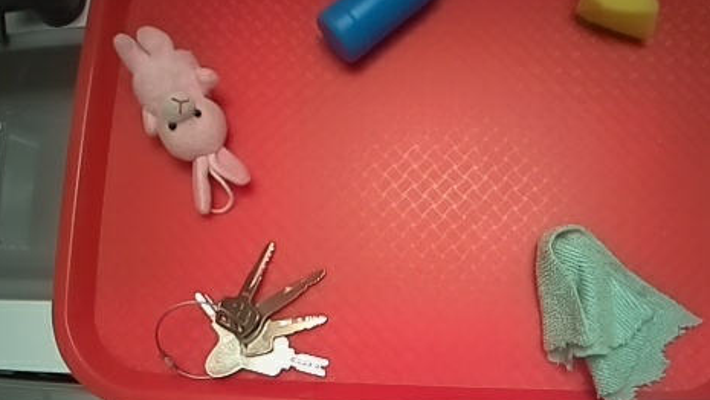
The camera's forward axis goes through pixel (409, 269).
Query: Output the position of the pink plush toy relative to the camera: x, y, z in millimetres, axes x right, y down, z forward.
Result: (-128, -86, 280)
